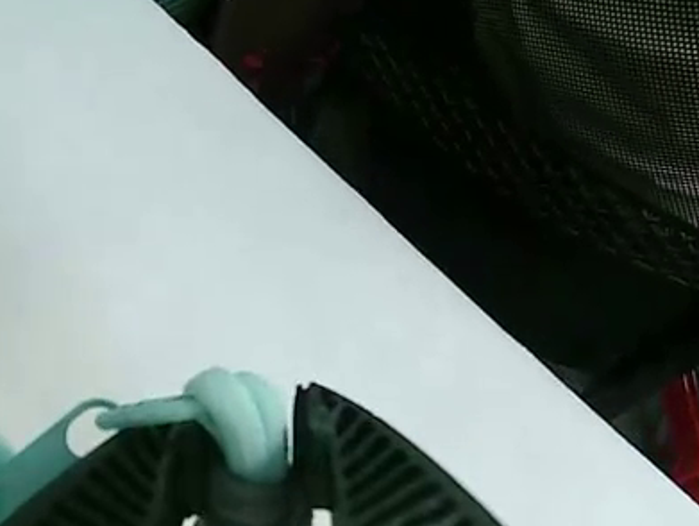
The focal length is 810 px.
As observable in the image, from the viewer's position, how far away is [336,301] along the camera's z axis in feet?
1.421

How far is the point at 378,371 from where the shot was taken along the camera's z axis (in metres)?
0.422

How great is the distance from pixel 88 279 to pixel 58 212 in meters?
0.040

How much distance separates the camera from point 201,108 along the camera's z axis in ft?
1.530

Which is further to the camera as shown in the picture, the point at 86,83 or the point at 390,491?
the point at 86,83

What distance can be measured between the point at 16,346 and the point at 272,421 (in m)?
0.259

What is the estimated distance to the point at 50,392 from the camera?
0.345 metres

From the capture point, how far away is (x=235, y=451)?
0.399 feet

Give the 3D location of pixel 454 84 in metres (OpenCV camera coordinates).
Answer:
(0.091, -0.155, 0.719)

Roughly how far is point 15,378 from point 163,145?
0.156 metres

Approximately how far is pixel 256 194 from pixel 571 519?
0.774 feet

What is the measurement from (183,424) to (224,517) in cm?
1.5

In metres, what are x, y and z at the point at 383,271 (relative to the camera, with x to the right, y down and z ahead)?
(0.019, 0.005, 0.461)

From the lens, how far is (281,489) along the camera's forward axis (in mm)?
123

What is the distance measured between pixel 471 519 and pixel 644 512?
15.48 inches

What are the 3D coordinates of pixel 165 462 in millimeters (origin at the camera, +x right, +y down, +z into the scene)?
(-25, 27, 109)

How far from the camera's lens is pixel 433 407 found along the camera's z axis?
425 millimetres

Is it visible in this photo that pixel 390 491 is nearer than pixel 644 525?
Yes

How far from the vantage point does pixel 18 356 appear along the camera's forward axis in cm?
34.6

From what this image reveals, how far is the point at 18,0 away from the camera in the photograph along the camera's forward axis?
0.449 metres

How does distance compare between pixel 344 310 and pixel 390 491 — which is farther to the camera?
pixel 344 310
